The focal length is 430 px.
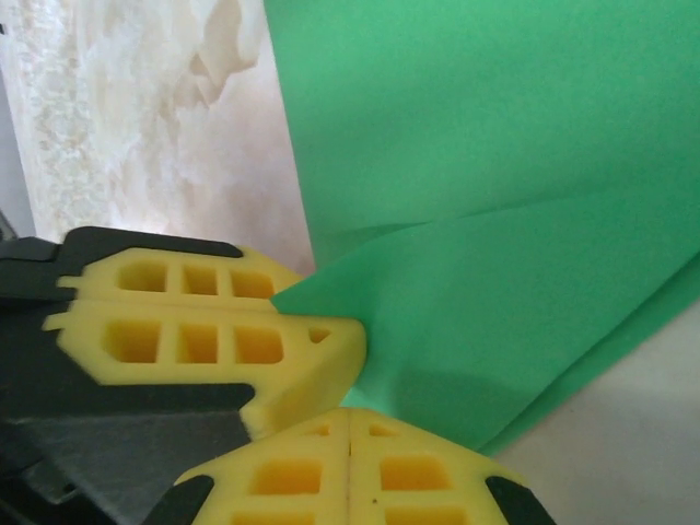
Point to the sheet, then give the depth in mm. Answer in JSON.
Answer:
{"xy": [491, 164], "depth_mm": 78}

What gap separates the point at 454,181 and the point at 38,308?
80mm

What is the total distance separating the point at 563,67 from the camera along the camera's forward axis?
0.07 meters

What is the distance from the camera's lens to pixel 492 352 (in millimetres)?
83

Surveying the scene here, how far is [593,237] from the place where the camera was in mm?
67

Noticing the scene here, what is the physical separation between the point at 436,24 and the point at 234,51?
77 millimetres

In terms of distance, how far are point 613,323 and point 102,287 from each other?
0.301 ft

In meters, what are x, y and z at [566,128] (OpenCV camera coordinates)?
(0.034, -0.022, 0.067)

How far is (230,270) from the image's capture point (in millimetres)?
100

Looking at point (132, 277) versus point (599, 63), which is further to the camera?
point (132, 277)

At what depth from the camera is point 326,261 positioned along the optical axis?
0.12 metres

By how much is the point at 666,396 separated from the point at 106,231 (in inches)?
4.35

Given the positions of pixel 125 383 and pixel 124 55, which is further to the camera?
pixel 124 55

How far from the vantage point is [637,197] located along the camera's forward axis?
0.06 metres

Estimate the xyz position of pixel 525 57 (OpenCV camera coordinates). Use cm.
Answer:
(2.9, -3.5, 7.1)

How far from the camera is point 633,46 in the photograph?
6.0cm

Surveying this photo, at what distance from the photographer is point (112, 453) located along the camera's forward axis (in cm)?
6.9

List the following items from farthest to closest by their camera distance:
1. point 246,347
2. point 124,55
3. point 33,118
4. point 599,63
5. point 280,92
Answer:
point 33,118 → point 124,55 → point 280,92 → point 246,347 → point 599,63
